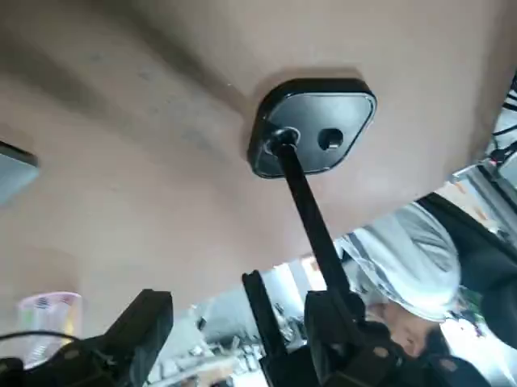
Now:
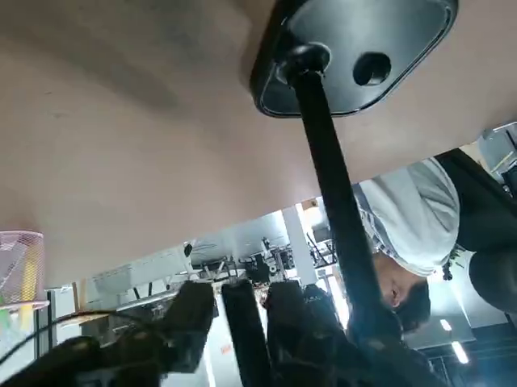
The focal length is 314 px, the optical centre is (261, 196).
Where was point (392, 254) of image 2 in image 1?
[397, 299]
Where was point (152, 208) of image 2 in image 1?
[173, 265]
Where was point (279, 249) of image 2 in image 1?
[296, 319]
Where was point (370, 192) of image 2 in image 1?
[367, 242]
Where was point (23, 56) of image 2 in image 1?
[103, 152]
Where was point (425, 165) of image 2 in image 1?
[412, 212]
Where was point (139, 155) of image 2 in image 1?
[167, 216]
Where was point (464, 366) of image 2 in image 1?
out of view
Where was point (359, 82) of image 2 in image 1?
[324, 149]
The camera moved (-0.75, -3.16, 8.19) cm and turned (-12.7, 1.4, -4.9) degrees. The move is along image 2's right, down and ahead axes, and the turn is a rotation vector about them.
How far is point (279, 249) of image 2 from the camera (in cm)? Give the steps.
In image 1: (296, 319)
Lens distortion: small
Corrected for the turn = (296, 319) rotated by (12.7, -1.4, 4.9) degrees = (279, 246)
Shift in y = 246 - 249 = -3 px, too small to triangulate
Depth ≈ 449.9 cm
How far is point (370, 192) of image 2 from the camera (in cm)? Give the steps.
In image 1: (367, 242)
Lens distortion: small
Corrected for the turn = (367, 242) rotated by (12.7, -1.4, 4.9) degrees = (356, 180)
Shift in x = 356 - 370 = -14 px
Pixels from centre = 356 - 261 = 95 px
Depth = (focal length * move right - pixels from centre * move ahead) / shift = (314 * (-0.75) - 95 * 8.19) / (-14) = (-235.5 - 778.05) / (-14) = -1013.55 / (-14) = 72.4 cm
